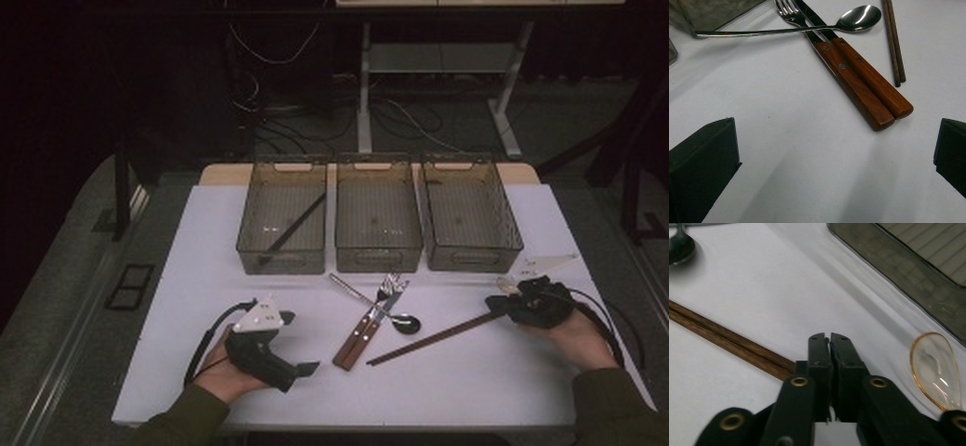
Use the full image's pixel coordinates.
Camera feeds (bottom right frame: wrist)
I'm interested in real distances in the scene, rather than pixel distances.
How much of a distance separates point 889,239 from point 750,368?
4.63 inches

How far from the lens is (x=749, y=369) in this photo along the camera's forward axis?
0.122 metres

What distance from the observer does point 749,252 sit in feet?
0.524

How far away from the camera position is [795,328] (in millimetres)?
134

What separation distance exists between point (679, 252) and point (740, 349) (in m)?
0.090

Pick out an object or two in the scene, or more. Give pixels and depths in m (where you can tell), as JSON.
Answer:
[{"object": "clear spoon", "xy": [935, 370]}, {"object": "tray", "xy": [925, 274], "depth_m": 0.123}, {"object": "chopsticks", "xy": [703, 329], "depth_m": 0.130}]

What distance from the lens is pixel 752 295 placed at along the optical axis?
0.470ft

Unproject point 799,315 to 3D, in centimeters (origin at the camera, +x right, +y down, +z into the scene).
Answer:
(-1.2, -1.3, 13.8)

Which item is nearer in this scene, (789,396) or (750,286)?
(789,396)

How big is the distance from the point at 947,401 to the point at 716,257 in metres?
0.188

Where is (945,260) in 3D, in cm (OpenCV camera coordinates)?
(9.8, -5.7, 15.9)

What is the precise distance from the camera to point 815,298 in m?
0.144

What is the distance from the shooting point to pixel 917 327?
5.39 inches

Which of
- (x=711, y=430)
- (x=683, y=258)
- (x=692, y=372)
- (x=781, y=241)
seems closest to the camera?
(x=711, y=430)

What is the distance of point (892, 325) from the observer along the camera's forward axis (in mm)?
137

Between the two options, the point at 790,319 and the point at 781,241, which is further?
the point at 781,241

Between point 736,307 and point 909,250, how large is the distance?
0.117 meters

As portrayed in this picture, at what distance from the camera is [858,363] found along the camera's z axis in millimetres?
75
